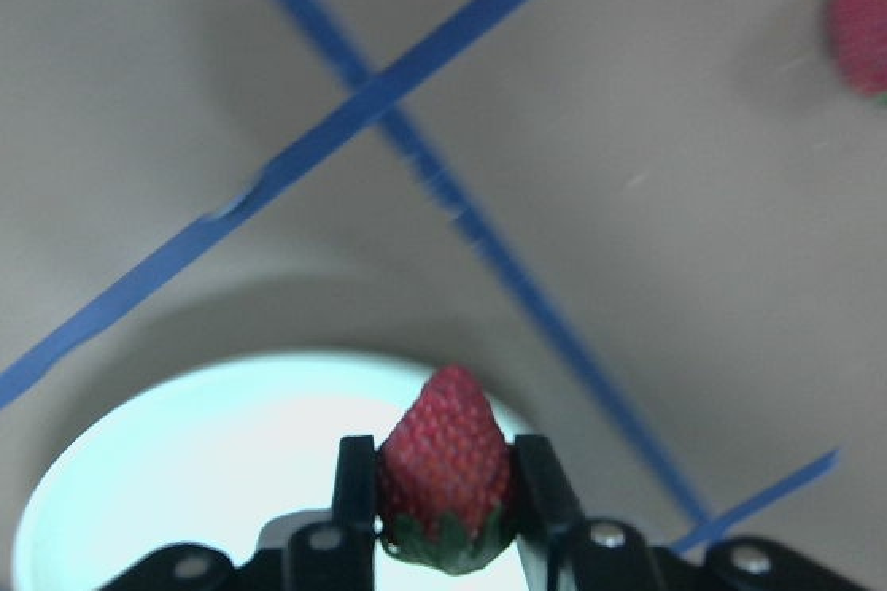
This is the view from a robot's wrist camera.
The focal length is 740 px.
[request] 1 centimeter: is the red strawberry near (447, 456) wider than that?
[reply] yes
[request] How much distance lies between the red strawberry near (447, 456) and the plate near (228, 447), point to point? No need to be exact.
[reply] about 14 centimeters
[request] Work out how far the plate is from the camera's viewpoint. No need to be exact.
[reply] about 26 centimeters
